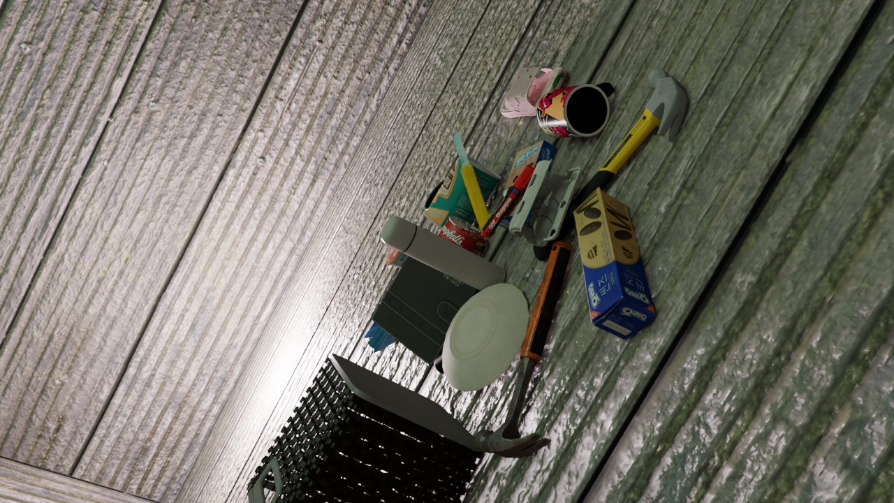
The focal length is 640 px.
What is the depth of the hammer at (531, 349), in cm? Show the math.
Edges: (568, 242), (483, 451)
Physical size across the line of sight ≈ 31.2 cm
Apparent size = √((568 - 483)² + (451 - 242)²) = 226 px
Depth = focal length · physical size / apparent size = 640 · 31.2 / 226 = 88.4 cm
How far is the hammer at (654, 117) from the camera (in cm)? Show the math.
Edges: (667, 73), (541, 260)
Physical size across the line of sight ≈ 33.0 cm
Apparent size = √((667 - 541)² + (260 - 73)²) = 225 px
Depth = focal length · physical size / apparent size = 640 · 33.0 / 225 = 93.9 cm
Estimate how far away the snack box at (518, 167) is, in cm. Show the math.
Edges: (553, 144), (500, 225)
Physical size across the line of sight ≈ 17.4 cm
Apparent size = √((553 - 500)² + (225 - 144)²) = 97 px
Depth = focal length · physical size / apparent size = 640 · 17.4 / 97 = 114.8 cm
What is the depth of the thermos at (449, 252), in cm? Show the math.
Edges: (384, 223), (502, 282)
Physical size across the line of sight ≈ 22.2 cm
Apparent size = √((502 - 384)² + (282 - 223)²) = 132 px
Depth = focal length · physical size / apparent size = 640 · 22.2 / 132 = 107.6 cm
